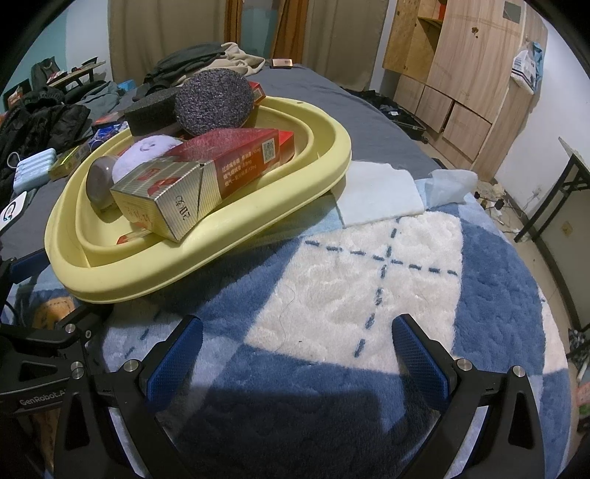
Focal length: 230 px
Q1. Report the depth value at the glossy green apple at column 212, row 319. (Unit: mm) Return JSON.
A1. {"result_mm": null}

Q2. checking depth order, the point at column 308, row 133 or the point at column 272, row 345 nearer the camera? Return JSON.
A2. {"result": "point at column 272, row 345"}

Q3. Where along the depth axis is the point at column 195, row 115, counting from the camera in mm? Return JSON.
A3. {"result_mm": 146}

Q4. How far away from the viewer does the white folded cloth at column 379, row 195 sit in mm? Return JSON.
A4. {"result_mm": 156}

